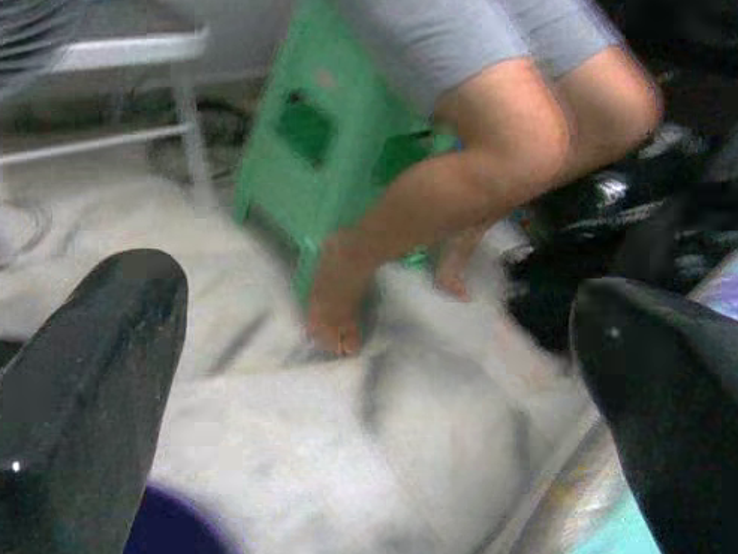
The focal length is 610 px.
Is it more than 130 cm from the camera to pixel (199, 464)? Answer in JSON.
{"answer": false}
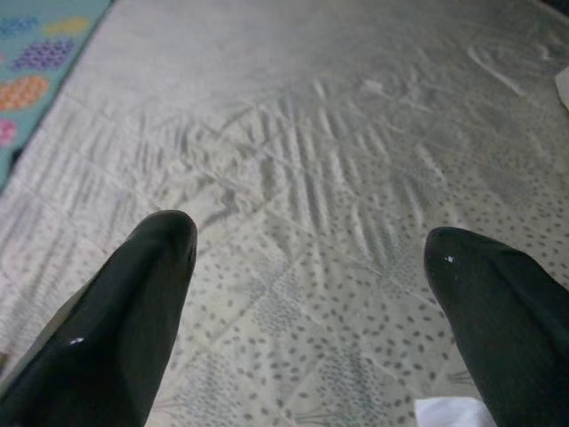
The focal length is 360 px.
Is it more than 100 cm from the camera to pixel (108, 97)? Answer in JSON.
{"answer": false}
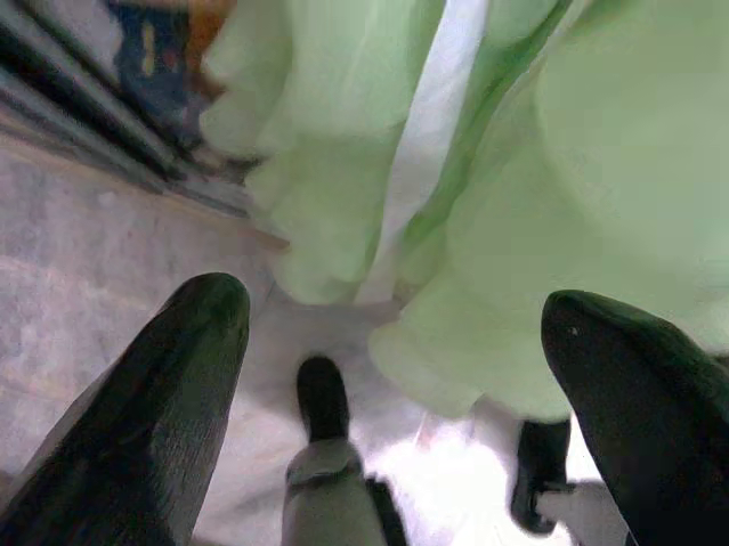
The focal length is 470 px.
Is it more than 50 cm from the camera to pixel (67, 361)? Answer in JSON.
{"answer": true}
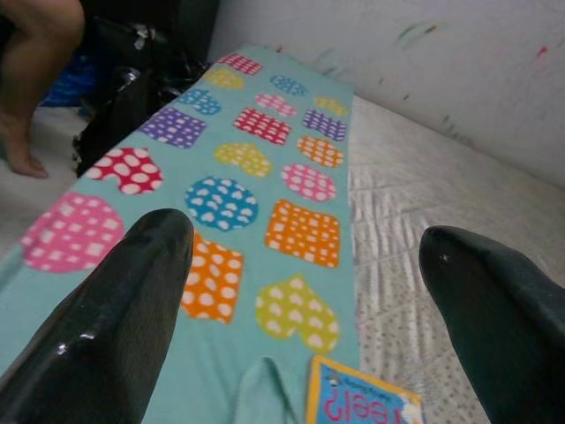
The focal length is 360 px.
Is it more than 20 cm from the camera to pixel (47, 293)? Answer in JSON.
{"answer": true}
